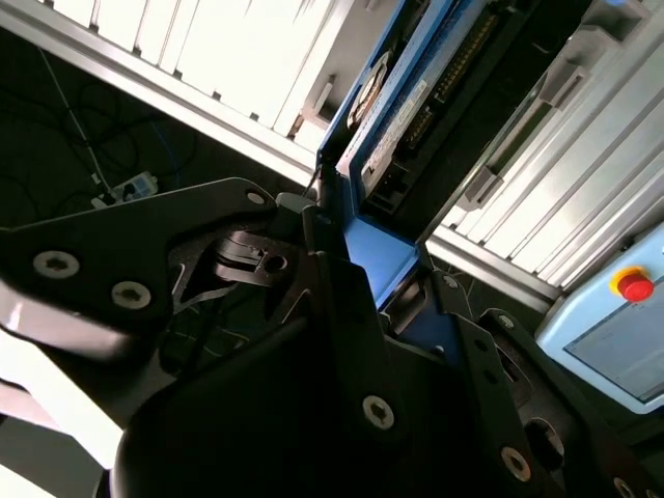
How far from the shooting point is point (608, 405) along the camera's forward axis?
1.74 meters

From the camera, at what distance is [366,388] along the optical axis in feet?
0.22

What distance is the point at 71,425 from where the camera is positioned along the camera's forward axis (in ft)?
0.22

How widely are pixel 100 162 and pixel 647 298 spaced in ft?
4.64

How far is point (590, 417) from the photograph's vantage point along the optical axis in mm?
96

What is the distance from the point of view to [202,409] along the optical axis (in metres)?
0.06

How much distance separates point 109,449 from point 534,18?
0.422 feet

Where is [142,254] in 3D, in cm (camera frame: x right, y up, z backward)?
(-3.5, -0.1, -7.6)

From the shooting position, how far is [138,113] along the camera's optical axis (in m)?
1.22

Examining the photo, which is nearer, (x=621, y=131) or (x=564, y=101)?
(x=564, y=101)

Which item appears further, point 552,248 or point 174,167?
point 174,167

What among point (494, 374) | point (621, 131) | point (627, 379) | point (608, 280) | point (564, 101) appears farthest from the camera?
point (627, 379)

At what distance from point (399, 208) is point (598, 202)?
0.40 m

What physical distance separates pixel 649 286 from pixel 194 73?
495 mm

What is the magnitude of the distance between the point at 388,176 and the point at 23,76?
1468 mm

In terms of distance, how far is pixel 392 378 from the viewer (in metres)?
0.07

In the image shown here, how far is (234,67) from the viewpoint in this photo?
377mm

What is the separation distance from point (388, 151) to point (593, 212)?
40.2 cm

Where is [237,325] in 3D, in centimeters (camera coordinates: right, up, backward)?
(-34.6, -29.1, -152.3)

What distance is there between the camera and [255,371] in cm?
7.0

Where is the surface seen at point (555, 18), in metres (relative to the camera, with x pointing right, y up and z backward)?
(0.056, 0.057, -0.101)

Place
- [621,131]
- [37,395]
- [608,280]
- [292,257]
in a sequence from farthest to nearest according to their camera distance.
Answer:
[608,280], [621,131], [292,257], [37,395]

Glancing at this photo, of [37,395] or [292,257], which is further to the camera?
[292,257]
